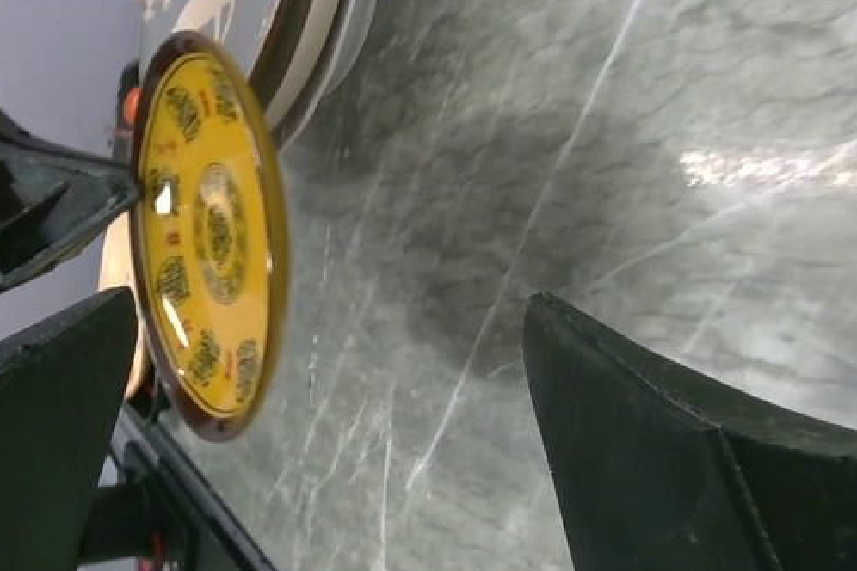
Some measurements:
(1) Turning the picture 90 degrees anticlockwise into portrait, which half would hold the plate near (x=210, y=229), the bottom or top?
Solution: bottom
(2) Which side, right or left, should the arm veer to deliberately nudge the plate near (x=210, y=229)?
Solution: left
